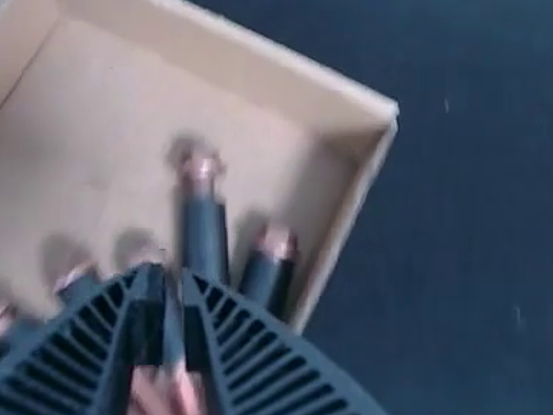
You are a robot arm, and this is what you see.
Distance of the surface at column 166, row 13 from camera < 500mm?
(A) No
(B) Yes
(B)
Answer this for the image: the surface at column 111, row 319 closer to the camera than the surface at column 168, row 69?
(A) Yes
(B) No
(A)
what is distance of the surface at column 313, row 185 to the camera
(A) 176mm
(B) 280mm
(B)
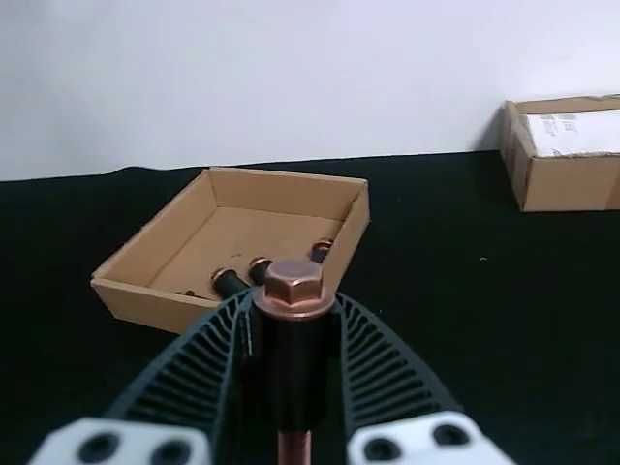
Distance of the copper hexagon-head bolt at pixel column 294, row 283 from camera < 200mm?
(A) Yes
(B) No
(A)
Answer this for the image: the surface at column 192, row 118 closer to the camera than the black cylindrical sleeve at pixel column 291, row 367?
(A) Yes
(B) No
(B)
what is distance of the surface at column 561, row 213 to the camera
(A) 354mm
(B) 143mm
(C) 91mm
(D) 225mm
(A)
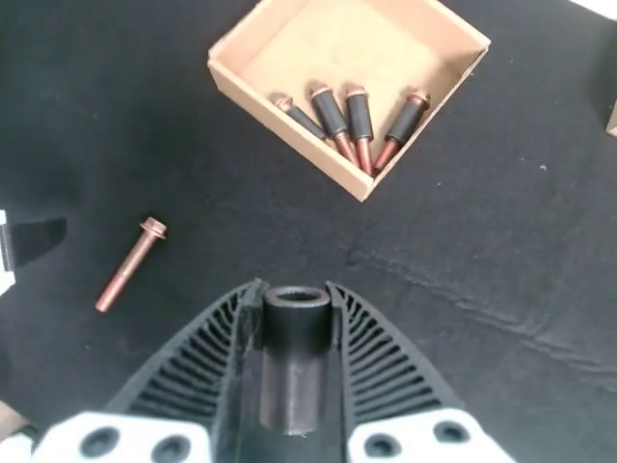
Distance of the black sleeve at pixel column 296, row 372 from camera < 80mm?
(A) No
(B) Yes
(A)
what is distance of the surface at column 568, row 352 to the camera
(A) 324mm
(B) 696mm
(A)
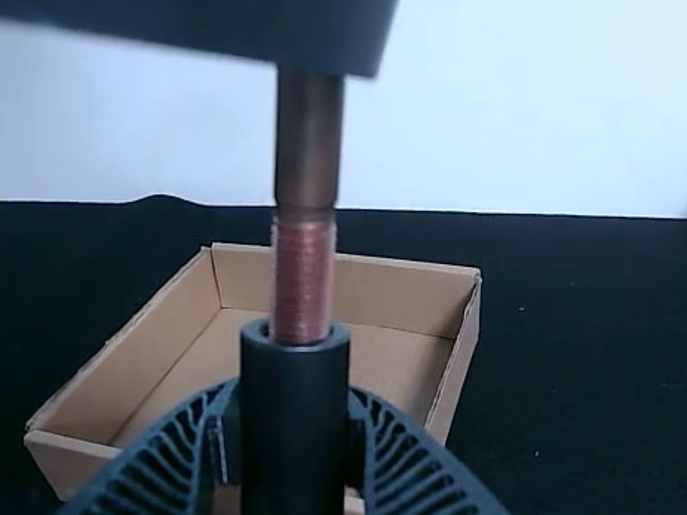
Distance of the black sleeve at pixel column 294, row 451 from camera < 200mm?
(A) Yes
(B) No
(A)
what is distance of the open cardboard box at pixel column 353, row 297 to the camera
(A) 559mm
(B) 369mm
(B)
